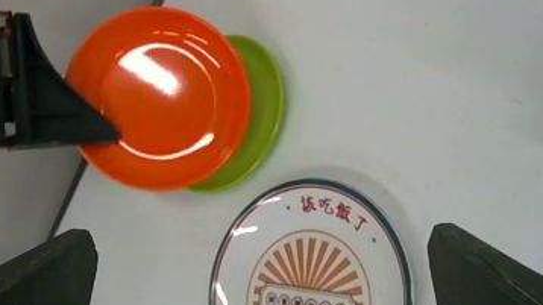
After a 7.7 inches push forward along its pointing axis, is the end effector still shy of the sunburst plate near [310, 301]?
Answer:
No.
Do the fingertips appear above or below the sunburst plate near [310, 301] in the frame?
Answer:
Above.
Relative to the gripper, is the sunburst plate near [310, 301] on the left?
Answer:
No.
